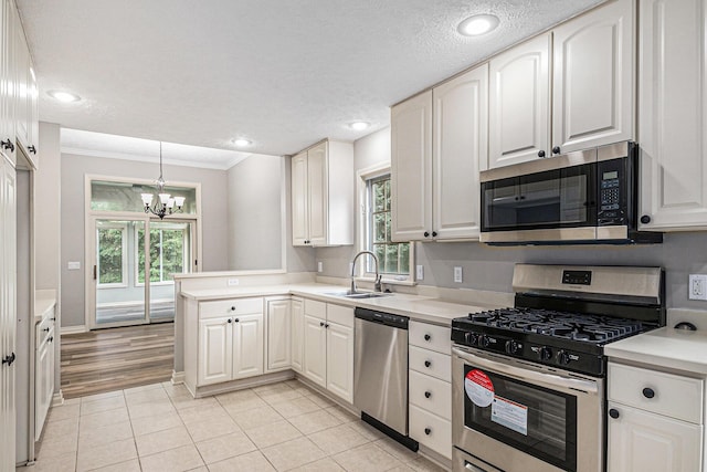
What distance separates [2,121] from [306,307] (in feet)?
8.61

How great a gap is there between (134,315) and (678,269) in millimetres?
7251

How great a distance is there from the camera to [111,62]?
2492 millimetres

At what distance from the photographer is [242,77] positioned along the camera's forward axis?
2.72 m

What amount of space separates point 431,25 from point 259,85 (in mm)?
1297

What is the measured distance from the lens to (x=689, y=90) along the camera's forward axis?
1632 millimetres

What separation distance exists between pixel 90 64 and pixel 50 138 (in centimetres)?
150

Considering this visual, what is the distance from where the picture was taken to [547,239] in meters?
2.05

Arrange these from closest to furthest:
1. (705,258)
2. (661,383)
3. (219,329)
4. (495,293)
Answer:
(661,383) < (705,258) < (495,293) < (219,329)

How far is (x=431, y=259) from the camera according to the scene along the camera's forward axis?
3.25 m

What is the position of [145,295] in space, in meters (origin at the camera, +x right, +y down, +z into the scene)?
(-3.51, 1.01, 6.89)

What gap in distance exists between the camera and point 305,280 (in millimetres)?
4918

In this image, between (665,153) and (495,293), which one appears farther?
(495,293)

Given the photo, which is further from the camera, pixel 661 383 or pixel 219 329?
pixel 219 329

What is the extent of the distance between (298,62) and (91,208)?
217 inches

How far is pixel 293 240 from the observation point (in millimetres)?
4836

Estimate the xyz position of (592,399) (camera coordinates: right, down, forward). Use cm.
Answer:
(94, 64, 161)

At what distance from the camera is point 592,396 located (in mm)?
1608

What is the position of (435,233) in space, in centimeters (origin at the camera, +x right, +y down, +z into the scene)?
(56, -2, 279)

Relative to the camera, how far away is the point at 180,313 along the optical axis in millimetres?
4074

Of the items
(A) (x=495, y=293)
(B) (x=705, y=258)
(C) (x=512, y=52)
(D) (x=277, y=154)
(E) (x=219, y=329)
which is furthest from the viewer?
(D) (x=277, y=154)

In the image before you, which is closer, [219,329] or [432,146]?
[432,146]

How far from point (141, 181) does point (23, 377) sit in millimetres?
5053
